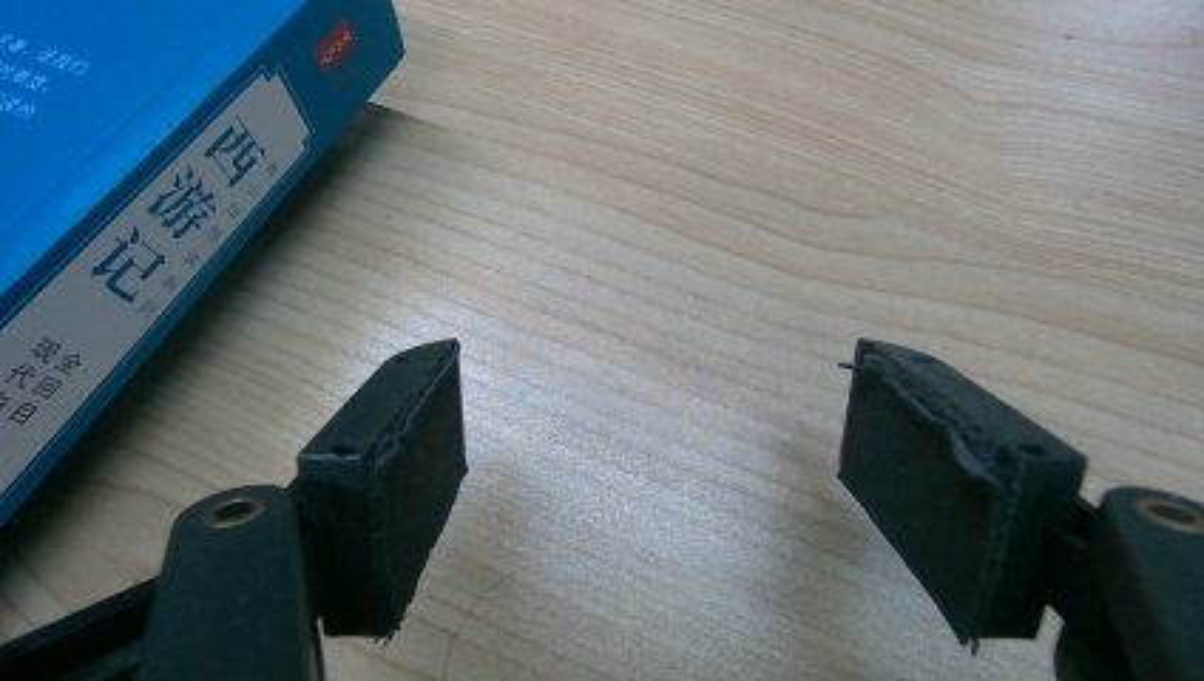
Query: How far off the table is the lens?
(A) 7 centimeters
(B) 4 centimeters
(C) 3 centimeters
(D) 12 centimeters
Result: D
